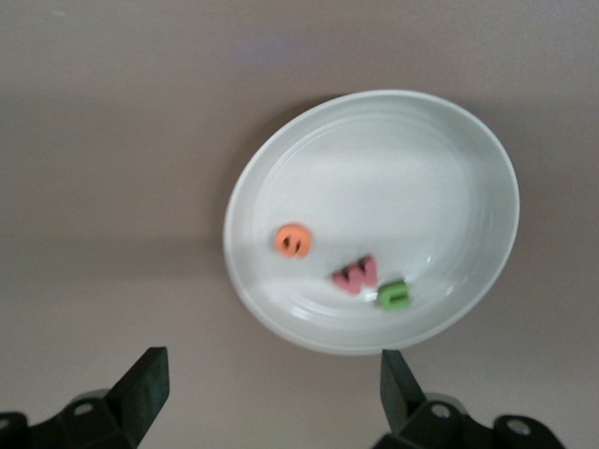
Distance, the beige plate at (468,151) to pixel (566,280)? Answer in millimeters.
166 mm
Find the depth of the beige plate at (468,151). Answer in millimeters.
229 mm
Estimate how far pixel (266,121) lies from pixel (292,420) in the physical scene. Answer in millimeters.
293 mm
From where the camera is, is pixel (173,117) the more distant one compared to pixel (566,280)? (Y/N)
N
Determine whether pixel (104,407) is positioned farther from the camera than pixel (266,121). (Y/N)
N
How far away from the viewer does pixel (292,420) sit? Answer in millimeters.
361 mm
